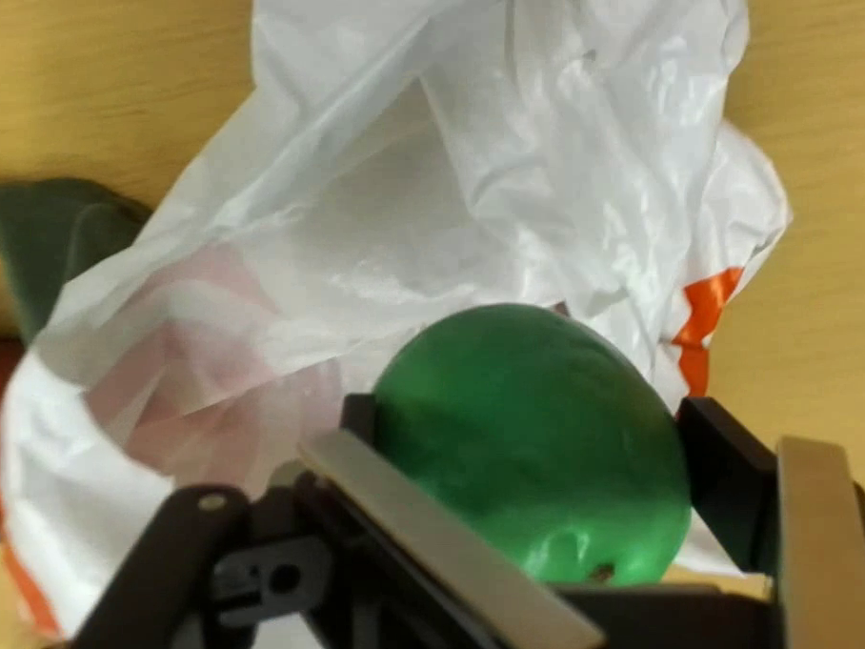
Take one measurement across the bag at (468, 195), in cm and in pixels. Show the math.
Physical span ≈ 21.9 cm
Endpoints: (23, 362), (723, 100)
Span in pixels = √((723 - 23)² + (362 - 100)²) = 747 px
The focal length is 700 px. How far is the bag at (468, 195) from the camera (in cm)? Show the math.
Depth = focal length · physical span / span in pixels = 700 · 21.9 / 747 = 20.5 cm
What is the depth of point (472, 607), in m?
0.081
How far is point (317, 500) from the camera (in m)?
0.114
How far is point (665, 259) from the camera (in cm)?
23.2
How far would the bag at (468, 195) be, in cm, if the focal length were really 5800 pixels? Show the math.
Depth = focal length · physical span / span in pixels = 5800 · 21.9 / 747 = 170.0 cm
